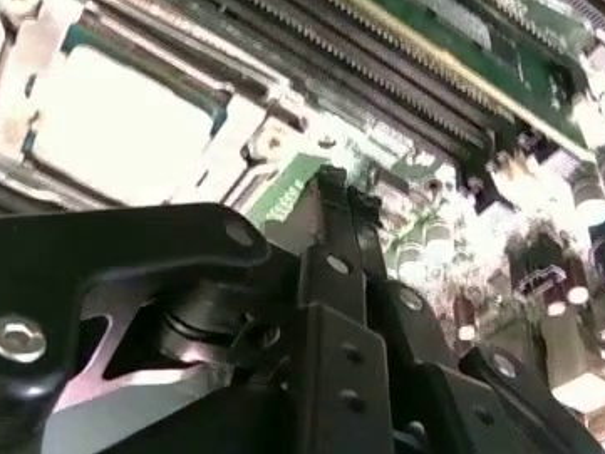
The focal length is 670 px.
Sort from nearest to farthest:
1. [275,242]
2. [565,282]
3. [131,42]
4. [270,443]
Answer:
[270,443] < [275,242] < [131,42] < [565,282]

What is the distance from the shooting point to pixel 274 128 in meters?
0.17

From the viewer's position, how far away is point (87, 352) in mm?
93

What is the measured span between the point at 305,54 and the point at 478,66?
1.82 inches

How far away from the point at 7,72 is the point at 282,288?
10.1 centimetres

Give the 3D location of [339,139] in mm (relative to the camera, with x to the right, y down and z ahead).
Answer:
(9, -23, 176)

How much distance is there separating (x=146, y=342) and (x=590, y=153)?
9.4 centimetres

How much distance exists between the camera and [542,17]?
0.15m

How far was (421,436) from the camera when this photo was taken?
0.09 meters

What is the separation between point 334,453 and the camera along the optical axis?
7.1cm

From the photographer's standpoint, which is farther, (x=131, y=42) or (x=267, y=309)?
(x=131, y=42)

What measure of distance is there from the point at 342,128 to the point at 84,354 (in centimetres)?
10.0

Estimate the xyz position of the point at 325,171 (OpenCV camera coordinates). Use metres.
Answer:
(0.005, -0.013, 0.157)

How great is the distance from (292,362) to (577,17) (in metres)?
0.10

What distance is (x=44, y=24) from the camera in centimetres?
15.5

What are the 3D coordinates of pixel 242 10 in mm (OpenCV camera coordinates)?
(-14, -49, 152)

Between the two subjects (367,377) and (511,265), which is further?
(511,265)

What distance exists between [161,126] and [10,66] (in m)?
0.04

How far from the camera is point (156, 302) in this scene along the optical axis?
104mm

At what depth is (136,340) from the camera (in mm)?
107

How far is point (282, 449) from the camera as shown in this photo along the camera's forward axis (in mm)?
73

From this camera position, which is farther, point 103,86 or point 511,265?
point 511,265

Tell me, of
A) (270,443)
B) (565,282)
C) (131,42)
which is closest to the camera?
(270,443)
